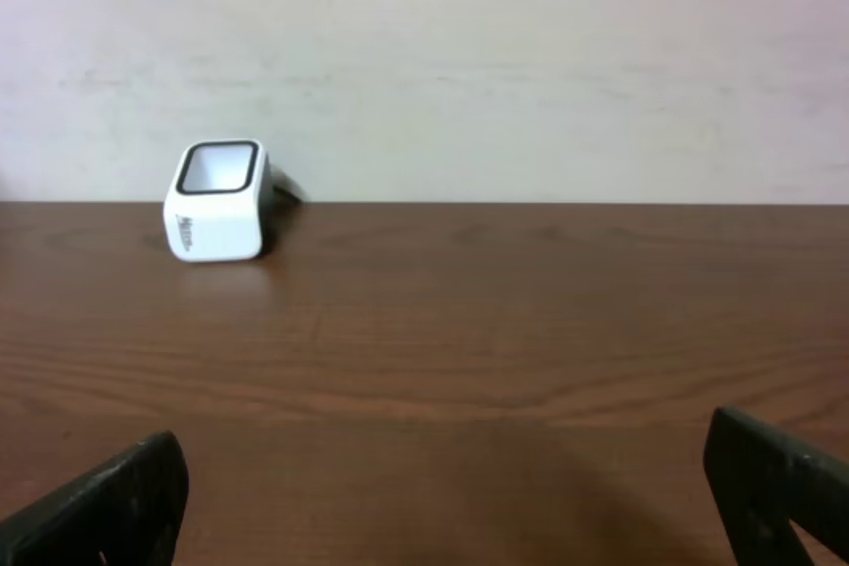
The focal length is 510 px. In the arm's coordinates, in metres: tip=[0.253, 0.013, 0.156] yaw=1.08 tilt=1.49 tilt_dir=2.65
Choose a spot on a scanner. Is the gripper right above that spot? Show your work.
Scanner: pixel (217, 200)
Going straight down, the gripper lands: below the picture
Error right in the picture ~ -0.200 m
Error up in the picture ~ 0.374 m
Picture right, in the arm's axes = (cos(yaw), sin(yaw)) = (cos(1.08), sin(1.08)) = (0.471, 0.882)
Picture up, in the arm's axes = (-sin(yaw), cos(yaw)) = (-0.882, 0.471)
Move = error right * picture right + error up * picture up = -0.200 * (0.471, 0.882) + 0.374 * (-0.882, 0.471) = (-0.424, 0.000) m
New position = tip + move = (0.253, 0.013) + (-0.424, 0.000) = (-0.171, 0.013) m
Length of the move = sqrt((-0.424)**2 + 0.000**2) = 0.424 m
Lined up (within 0.02 m)? 0.424 >= 0.02, so no
